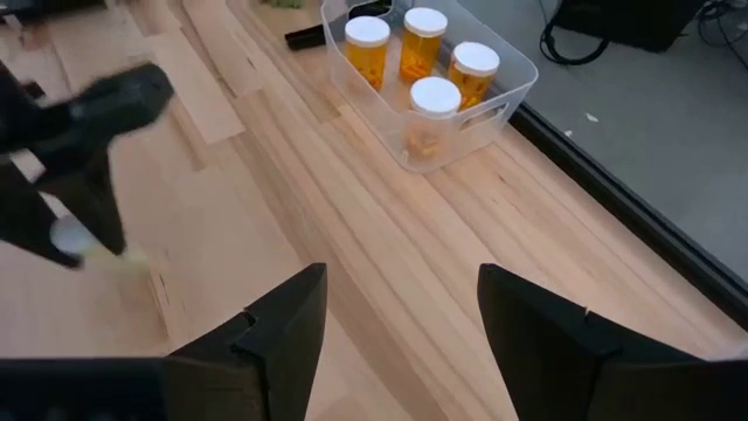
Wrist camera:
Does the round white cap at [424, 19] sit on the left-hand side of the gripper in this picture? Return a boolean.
False

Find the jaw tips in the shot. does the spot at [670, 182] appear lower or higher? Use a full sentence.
In the shot, the spot at [670, 182] appears higher than the jaw tips.

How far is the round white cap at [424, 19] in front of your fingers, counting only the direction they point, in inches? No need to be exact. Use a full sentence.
Along the tool axis, the round white cap at [424, 19] sits beyond the tool tip by 14 in.

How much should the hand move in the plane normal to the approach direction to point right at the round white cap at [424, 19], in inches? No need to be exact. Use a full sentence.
The alignment correction needed for the round white cap at [424, 19] in the tool frame is 2 in to the right and 4 in up.

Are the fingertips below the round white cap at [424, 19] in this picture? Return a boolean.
True.

